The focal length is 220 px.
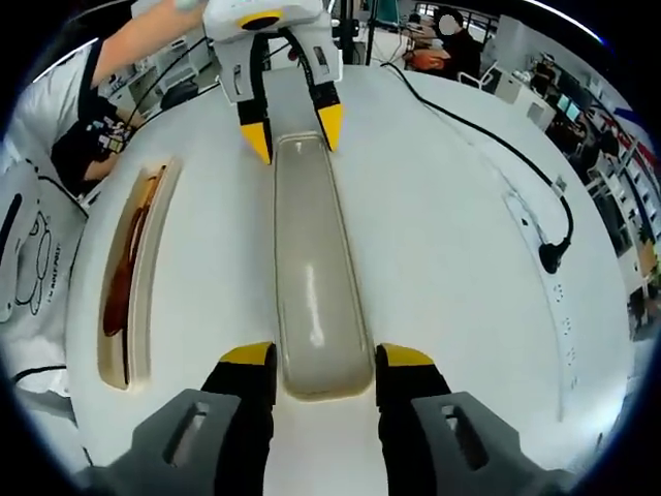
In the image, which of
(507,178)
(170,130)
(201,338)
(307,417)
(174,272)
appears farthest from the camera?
(170,130)

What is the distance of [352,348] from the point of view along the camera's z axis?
113 millimetres

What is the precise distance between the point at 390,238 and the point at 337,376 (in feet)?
0.350

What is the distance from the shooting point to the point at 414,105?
282mm

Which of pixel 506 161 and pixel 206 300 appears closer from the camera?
pixel 206 300

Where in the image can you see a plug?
(553, 253)

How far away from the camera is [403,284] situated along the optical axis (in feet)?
0.479

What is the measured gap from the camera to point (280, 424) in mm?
100

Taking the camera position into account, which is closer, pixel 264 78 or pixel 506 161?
pixel 506 161

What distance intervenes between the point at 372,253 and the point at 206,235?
0.134m

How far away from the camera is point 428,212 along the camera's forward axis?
17.6cm

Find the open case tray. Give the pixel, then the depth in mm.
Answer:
[160,207], 167 mm

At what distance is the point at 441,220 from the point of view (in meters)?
0.173

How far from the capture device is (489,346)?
12.1cm

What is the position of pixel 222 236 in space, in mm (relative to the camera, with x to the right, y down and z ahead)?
(-84, -9, 161)

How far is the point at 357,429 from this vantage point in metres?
0.100

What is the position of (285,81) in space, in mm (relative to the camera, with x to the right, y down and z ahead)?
(-79, -317, 321)

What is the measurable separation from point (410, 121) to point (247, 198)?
24.1cm

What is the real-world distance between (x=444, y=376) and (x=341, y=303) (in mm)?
91
